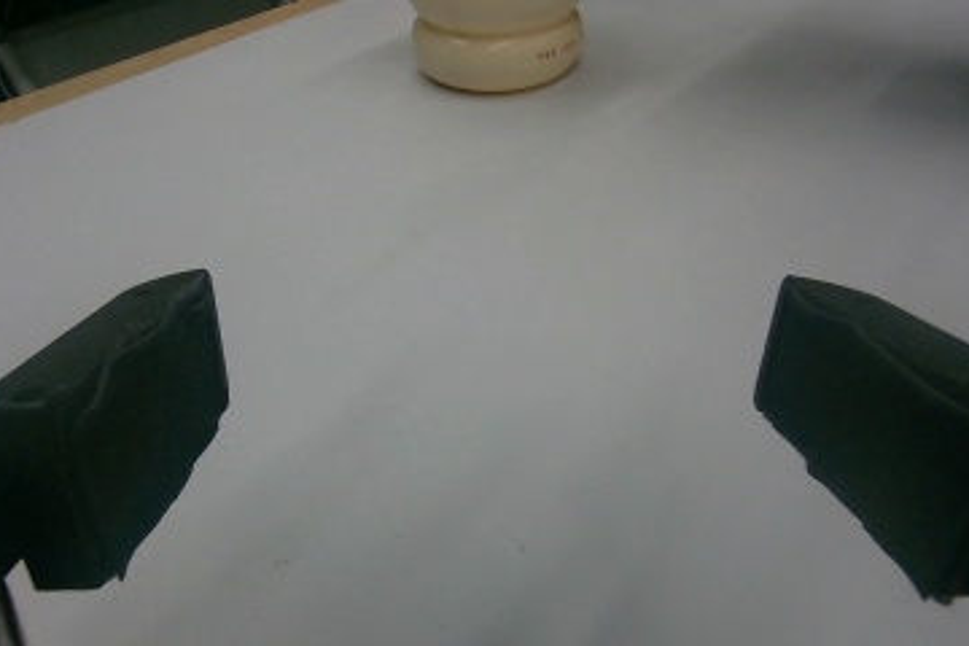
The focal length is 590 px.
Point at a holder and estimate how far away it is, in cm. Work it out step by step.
Pixel: (499, 47)
Opposite edges: (415, 47), (580, 47)
Size in pixels = 580 - 415 = 165 px
Actual size ≈ 9.5 cm
Depth = focal length × actual size / size in pixels = 590 × 9.5 / 165 = 34.0 cm
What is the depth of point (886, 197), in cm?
24.9
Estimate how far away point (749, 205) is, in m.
0.251
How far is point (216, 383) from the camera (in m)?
0.086
